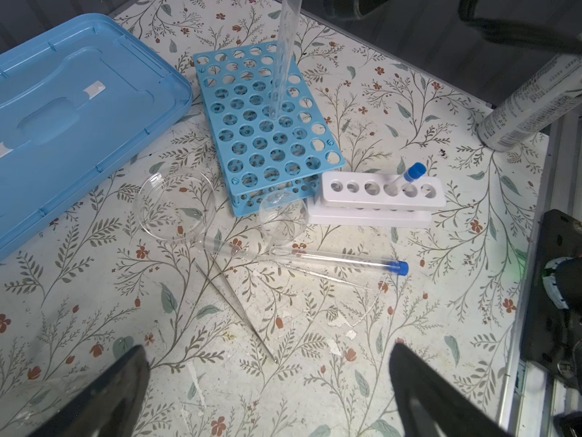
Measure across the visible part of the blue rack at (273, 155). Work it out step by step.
Actual size: about 12.9 cm
Edge pixels: (213, 136), (317, 107)
Size in pixels = sqrt((317 - 213)^2 + (136 - 107)^2) = 108 px
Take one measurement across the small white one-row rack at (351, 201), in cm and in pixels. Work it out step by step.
Actual size: about 6.2 cm
Edge pixels: (375, 226), (377, 173)
Size in pixels = sqrt((377 - 375)^2 + (226 - 173)^2) = 53 px
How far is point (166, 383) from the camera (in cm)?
23.8
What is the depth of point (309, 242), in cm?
29.9
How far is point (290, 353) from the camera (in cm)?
25.4
